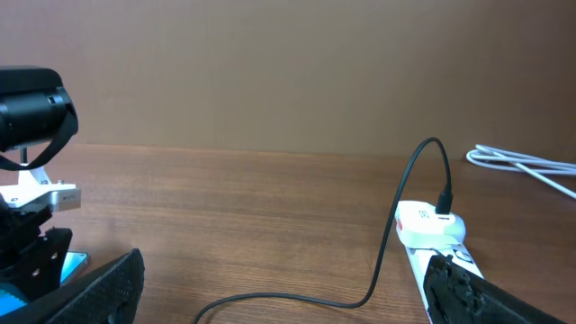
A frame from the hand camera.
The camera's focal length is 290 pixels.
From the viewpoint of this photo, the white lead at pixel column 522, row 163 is fifty-seven centimetres away.
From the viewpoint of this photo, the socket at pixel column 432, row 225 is thirty-two centimetres away.
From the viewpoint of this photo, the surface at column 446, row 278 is eight centimetres away.
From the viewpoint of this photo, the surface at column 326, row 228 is forty-one centimetres away.
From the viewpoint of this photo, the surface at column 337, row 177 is fifty-four centimetres away.
